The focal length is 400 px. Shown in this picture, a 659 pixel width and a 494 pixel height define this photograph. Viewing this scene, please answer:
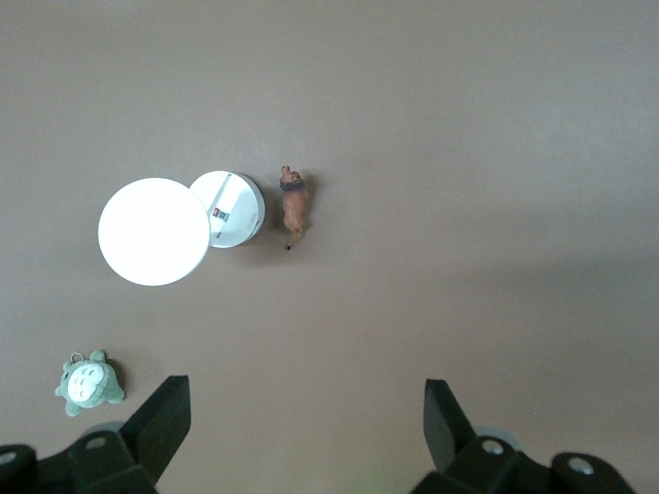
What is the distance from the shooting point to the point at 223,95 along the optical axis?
615 millimetres

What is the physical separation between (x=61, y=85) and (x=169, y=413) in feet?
2.35

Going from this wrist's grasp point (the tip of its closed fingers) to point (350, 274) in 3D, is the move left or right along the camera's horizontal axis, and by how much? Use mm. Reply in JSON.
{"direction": "right", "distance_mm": 39}

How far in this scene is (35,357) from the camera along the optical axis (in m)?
0.72

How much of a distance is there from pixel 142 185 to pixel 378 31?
1.307 feet

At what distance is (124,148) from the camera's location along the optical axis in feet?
2.12

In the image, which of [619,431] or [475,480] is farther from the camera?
[619,431]

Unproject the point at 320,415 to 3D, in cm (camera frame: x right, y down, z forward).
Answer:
(-2.1, 28.1, 68.2)

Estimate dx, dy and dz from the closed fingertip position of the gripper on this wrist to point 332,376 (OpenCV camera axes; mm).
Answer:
(9, 147, 504)

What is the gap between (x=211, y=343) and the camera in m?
0.68

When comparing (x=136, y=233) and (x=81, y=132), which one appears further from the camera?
(x=81, y=132)

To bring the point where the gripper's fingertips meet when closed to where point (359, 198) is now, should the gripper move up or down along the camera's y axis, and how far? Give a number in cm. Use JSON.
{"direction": "up", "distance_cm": 14.5}

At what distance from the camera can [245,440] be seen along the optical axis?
70.6 centimetres

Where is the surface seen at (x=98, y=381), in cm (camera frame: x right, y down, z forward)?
(-39.2, 21.7, 66.1)

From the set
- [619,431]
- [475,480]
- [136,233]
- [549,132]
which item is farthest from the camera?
[619,431]

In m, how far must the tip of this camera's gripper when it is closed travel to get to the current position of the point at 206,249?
0.31

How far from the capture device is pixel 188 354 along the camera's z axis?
692mm

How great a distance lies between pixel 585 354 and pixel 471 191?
31.3 cm

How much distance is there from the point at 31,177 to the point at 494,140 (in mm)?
755

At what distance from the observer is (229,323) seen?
674 mm

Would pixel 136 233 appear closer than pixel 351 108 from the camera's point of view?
Yes

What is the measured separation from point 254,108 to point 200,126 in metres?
0.09

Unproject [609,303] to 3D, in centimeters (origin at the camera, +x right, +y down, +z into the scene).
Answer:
(42.0, 7.9, 60.2)

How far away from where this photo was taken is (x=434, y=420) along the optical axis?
0.444 ft

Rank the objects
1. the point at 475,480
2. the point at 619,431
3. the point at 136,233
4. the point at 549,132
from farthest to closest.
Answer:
the point at 619,431, the point at 549,132, the point at 136,233, the point at 475,480

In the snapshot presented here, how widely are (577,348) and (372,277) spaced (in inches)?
13.29

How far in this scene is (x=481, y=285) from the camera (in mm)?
619
